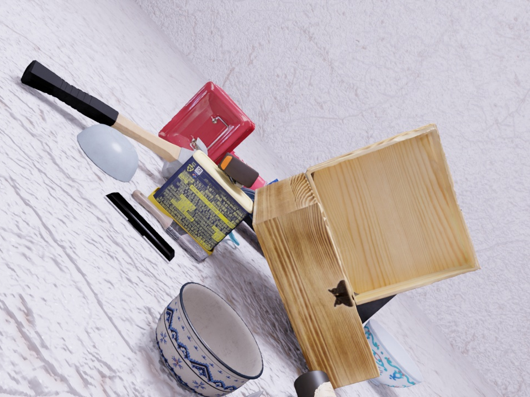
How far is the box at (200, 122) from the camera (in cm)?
102.3
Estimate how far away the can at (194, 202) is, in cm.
80.6
